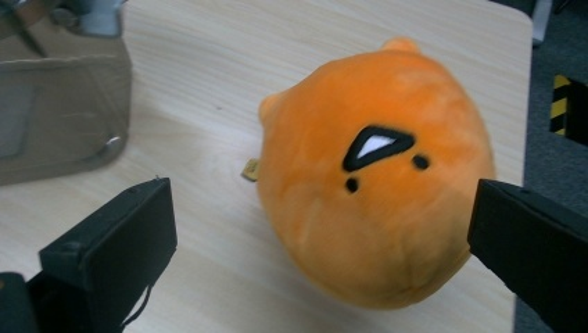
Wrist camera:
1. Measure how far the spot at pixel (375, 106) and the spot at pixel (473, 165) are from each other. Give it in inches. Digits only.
1.7
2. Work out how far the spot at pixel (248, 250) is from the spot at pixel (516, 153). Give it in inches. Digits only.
9.4
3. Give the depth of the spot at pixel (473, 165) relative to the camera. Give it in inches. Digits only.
4.5
